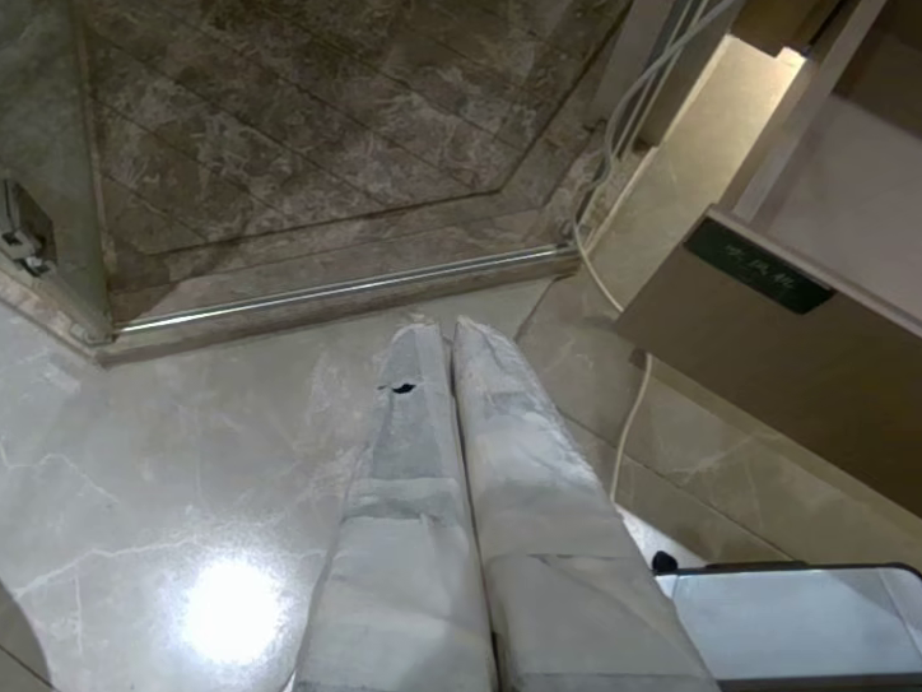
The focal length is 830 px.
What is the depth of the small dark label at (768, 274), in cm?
57.4
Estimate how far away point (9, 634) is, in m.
0.951
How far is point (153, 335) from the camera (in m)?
0.998
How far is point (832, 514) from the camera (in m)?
0.980
